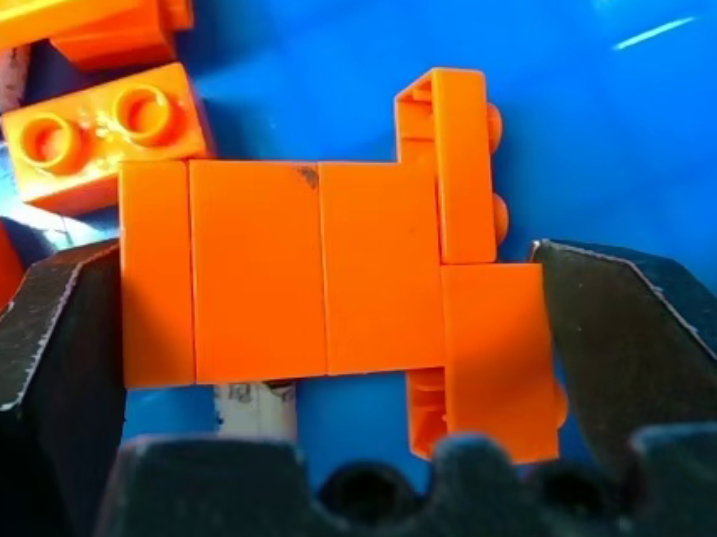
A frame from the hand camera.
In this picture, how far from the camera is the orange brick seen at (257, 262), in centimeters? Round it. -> 9 cm from the camera.
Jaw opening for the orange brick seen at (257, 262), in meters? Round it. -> Maybe 0.02 m.
